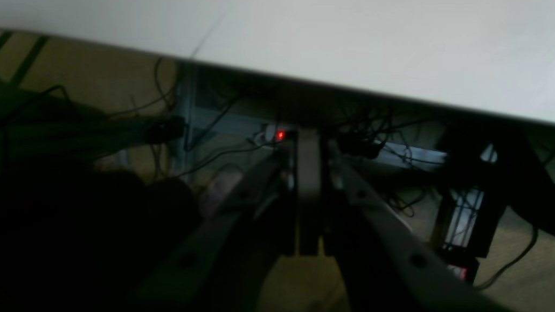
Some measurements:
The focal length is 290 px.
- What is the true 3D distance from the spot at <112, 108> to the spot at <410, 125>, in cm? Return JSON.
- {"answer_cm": 87.6}
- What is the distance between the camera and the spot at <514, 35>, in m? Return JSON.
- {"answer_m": 0.087}
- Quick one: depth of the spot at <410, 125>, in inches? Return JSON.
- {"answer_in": 29.1}
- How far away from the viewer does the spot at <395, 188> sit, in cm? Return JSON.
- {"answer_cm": 77.7}
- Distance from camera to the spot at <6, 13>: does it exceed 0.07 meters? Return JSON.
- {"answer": true}
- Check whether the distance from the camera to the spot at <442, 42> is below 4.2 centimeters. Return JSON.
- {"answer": false}
